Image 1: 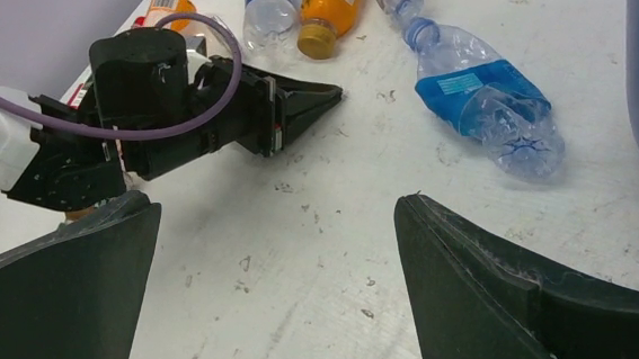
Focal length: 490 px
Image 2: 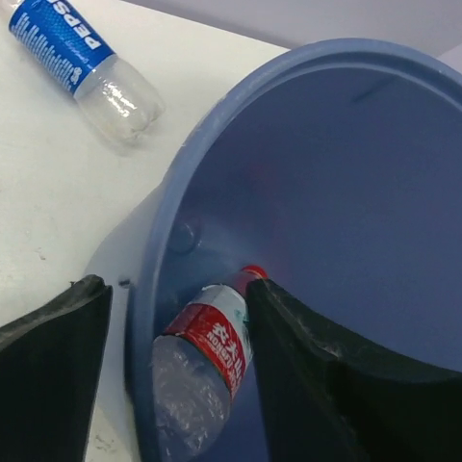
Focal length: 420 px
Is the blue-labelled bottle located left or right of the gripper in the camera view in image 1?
right
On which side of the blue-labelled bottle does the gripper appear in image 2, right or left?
right
